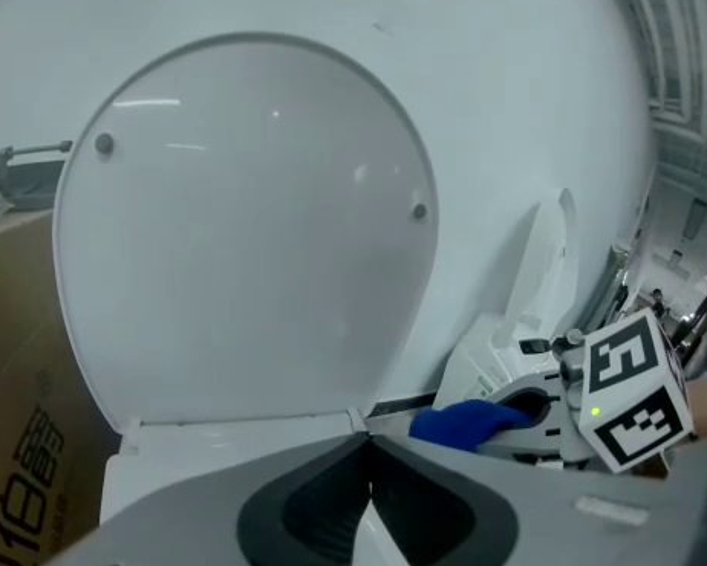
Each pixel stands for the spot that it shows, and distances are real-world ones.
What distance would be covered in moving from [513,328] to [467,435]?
1.711 ft

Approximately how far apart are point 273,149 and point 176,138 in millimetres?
75

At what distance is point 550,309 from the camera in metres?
0.755

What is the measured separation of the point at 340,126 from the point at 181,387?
0.300 meters

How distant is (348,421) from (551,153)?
100.5cm

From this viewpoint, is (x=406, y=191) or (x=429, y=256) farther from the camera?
(x=429, y=256)

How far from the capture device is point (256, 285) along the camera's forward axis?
201 millimetres

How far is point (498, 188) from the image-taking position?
0.584 m

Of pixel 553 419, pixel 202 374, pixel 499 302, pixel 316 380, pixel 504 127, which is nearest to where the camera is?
pixel 553 419

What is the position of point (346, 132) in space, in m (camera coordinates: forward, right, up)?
(0.190, -0.007, 0.133)

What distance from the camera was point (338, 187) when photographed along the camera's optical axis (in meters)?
0.203

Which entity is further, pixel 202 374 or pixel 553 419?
pixel 202 374

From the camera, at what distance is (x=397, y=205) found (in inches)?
8.97

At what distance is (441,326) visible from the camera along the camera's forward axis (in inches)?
28.16

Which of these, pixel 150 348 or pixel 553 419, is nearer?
pixel 553 419

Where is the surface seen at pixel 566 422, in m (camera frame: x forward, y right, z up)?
(0.120, 0.170, -0.104)

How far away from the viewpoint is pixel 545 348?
2.127ft

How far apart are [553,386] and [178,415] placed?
1.335 feet

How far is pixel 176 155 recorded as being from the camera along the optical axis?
14.4cm

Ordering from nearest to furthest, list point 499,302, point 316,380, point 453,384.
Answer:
point 316,380 → point 453,384 → point 499,302

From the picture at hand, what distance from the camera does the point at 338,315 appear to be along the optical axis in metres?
0.243

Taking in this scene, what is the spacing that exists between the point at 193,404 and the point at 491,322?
2.676 feet

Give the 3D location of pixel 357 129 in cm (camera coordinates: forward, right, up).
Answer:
(19.2, 0.3, 13.8)
